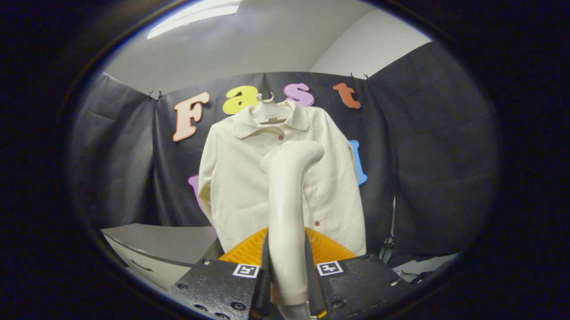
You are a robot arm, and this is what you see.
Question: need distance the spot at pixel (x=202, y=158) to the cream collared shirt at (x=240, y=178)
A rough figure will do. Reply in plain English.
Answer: The spot at pixel (x=202, y=158) and the cream collared shirt at (x=240, y=178) sit about 135 millimeters from each other.

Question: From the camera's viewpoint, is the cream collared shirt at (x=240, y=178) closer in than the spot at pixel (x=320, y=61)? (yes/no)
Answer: Yes.

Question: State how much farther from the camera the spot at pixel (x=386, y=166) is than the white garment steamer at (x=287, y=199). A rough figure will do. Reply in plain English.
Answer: From the camera, the spot at pixel (x=386, y=166) is more distant than the white garment steamer at (x=287, y=199) by 641 millimeters.

